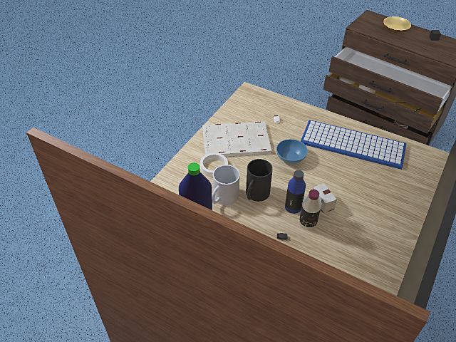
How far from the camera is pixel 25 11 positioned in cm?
385.2

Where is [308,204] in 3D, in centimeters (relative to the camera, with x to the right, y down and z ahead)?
(23.4, 9.8, 136.9)

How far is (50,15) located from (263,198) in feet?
10.082

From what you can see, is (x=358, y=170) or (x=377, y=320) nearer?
(x=377, y=320)

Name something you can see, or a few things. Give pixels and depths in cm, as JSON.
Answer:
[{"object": "mug", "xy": [258, 184], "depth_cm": 145.8}, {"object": "bowl", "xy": [291, 151], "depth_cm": 167.3}]

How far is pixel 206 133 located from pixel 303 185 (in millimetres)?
468

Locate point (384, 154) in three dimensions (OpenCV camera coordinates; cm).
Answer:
(54.4, -5.8, 164.8)

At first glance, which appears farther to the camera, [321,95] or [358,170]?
[321,95]

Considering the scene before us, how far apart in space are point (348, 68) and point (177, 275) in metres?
1.903

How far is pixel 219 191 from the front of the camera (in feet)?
4.811

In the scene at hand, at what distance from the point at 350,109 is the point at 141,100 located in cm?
131.8

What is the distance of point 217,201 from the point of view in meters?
1.483

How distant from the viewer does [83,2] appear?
3959 millimetres

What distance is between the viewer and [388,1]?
4.007 metres

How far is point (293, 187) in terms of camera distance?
140.8cm

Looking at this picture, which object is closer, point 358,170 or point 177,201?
point 177,201

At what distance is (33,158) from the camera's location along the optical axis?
8.807 feet

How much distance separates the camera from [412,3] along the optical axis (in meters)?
3.984
